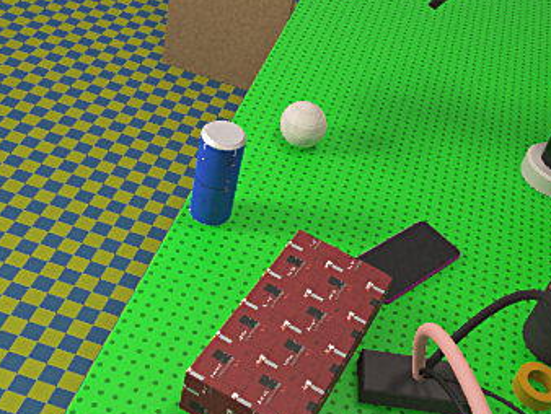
Q: Given the spot at pixel (439,403) and the spot at pixel (421,297), return the one closer to the camera. Answer in a sentence.
A: Of the two, the spot at pixel (439,403) and the spot at pixel (421,297), the one nearest the camera is the spot at pixel (439,403).
Q: Estimate the camera's range to the spot at pixel (406,123). Give it in centimeters. Answer in a sentence.
A: The range from the camera to the spot at pixel (406,123) is 126.5cm.
Q: What depth would a depth sensor at the camera report for the spot at pixel (147,191) in centimeters? Answer in a sentence.
A: The spot at pixel (147,191) lies at roughly 236.7cm from the camera.
Q: Between the spot at pixel (202,387) and the spot at pixel (129,121), what's closest to the camera? Answer in a sentence.
A: Of the spot at pixel (202,387) and the spot at pixel (129,121), nearest the camera position is the spot at pixel (202,387).
Q: Could you tell me how far apart the spot at pixel (284,268) and the spot at pixel (147,191) really are in centimeters? Answer in a sentence.
A: The estimated distance from the spot at pixel (147,191) to the spot at pixel (284,268) is 151.1cm.
Q: Find the distance between the spot at pixel (421,297) and the spot at pixel (202,387). Give it in centimeters. Answer in a sentence.
A: In the real scene, the spot at pixel (421,297) and the spot at pixel (202,387) are separated by 33.5cm, point to point.
Q: In this image, is the spot at pixel (284,268) over 72cm away from the camera? (yes/no)
A: yes
